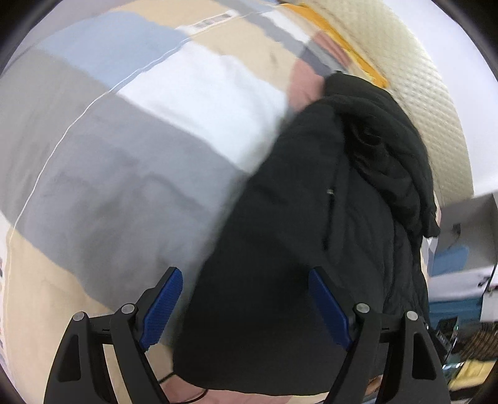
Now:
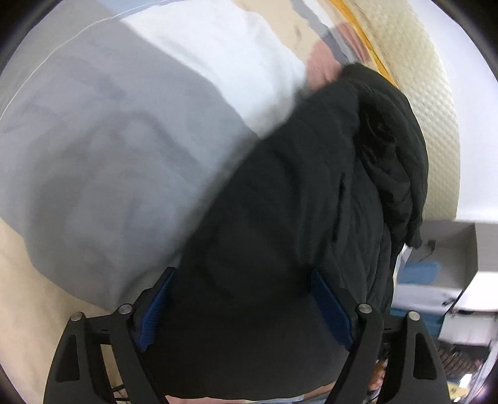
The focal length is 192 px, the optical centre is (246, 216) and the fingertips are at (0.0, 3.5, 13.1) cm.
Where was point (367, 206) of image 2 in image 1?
[366, 210]
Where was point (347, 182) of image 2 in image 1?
[338, 194]
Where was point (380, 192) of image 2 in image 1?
[382, 193]
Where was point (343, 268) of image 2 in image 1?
[341, 270]
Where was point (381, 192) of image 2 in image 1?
[383, 193]
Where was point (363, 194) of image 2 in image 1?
[361, 199]
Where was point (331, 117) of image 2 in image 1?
[305, 144]
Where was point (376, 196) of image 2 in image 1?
[378, 198]
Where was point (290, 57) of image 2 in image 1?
[268, 90]
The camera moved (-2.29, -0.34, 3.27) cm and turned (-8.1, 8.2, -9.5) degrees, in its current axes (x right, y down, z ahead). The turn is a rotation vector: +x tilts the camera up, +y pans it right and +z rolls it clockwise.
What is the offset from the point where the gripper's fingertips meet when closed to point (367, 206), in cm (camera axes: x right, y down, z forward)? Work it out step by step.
In image 1: (366, 210)
Lens distortion: significant, but it mostly cancels in the depth
Without the rotation = (366, 210) rotated by (8.1, -8.2, 9.5) degrees = (333, 201)
Parallax in x = 333 - 367 = -34 px
Pixels from centre = 333 - 246 = 87 px
Depth = (focal length × move right - pixels from centre × move ahead) / parallax = (192 × (-2.29) - 87 × 3.27) / (-34) = (-439.68 - 284.49) / (-34) = -724.17 / (-34) = 21.3 cm
Right of the camera ≈ 15.7 cm
Down from the camera ≈ -1.4 cm
Offset = (right, down, depth) - fingertips = (15.7, -1.4, 21.3) - (0.0, 3.5, 13.1) = (15.7, -4.9, 8.2) cm
Between the fingers? no
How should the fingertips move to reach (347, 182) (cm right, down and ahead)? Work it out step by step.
In image 1: (338, 194)
Lens distortion: too large to triangulate
Depth ≈ 15.1 cm
Right of the camera ≈ 9.0 cm
Down from the camera ≈ -3.0 cm
Offset = (right, down, depth) - fingertips = (9.0, -3.0, 15.1) - (0.0, 3.5, 13.1) = (9.0, -6.5, 2.0) cm
Between the fingers? no
